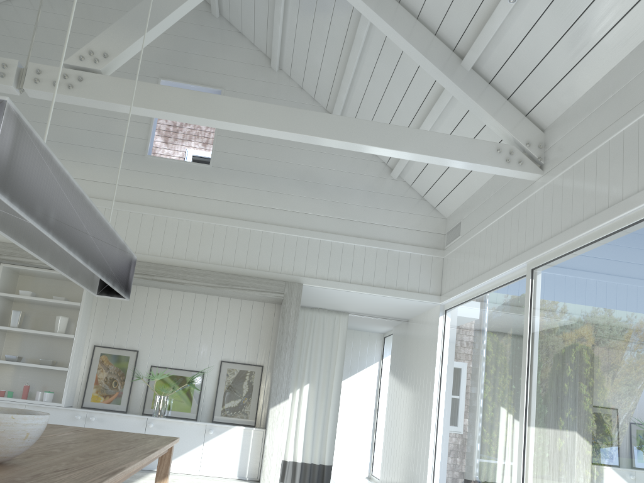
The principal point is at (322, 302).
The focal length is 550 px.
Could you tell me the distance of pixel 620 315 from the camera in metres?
3.29

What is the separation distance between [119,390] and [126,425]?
469 mm

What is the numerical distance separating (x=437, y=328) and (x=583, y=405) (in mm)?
3044

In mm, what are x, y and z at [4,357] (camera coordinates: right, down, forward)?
(-3596, 625, 6283)

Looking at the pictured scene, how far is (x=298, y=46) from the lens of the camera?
6.12 meters

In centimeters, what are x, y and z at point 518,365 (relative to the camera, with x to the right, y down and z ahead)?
(162, 52, 456)

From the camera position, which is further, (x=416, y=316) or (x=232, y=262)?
(x=416, y=316)

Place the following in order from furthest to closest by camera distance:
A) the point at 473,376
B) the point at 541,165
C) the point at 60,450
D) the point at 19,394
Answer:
the point at 19,394 → the point at 473,376 → the point at 541,165 → the point at 60,450

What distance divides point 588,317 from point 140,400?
15.5 feet

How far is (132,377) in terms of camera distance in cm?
625

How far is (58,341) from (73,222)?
4.64 m

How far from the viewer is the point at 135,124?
253 inches

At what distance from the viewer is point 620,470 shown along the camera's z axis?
3.10 metres

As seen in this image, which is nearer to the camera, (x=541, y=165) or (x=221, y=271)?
(x=541, y=165)

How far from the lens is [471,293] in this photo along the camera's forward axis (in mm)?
5742

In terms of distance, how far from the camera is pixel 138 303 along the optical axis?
643 cm

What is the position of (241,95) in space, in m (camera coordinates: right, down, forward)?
(-0.96, -2.48, 6.65)

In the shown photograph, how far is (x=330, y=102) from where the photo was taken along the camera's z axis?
6.55 metres

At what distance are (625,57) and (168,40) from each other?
203 inches

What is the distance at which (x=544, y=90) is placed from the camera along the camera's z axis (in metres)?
4.19

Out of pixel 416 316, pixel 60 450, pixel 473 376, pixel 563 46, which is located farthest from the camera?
pixel 416 316

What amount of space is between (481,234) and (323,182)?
204cm

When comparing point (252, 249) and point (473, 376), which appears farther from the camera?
point (252, 249)
